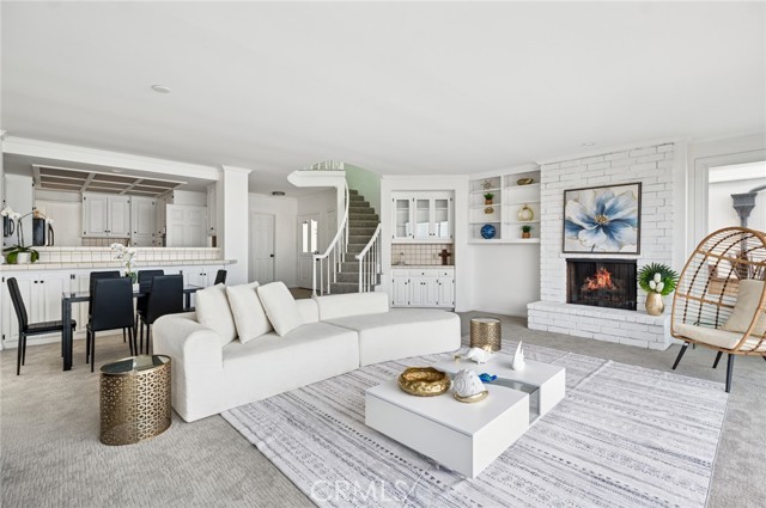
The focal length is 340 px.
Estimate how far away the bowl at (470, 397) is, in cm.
224.0
